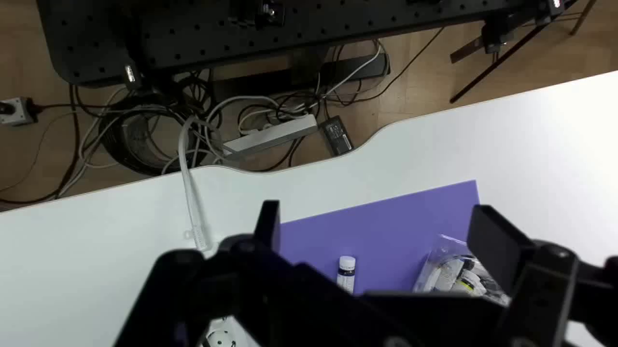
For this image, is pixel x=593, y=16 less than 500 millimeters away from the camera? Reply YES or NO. NO
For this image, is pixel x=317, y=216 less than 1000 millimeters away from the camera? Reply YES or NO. YES
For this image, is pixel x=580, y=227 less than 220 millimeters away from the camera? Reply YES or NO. NO
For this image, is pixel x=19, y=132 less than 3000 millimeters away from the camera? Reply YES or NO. YES
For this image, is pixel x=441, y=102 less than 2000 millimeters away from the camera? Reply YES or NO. YES
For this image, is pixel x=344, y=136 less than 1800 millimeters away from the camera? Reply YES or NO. YES
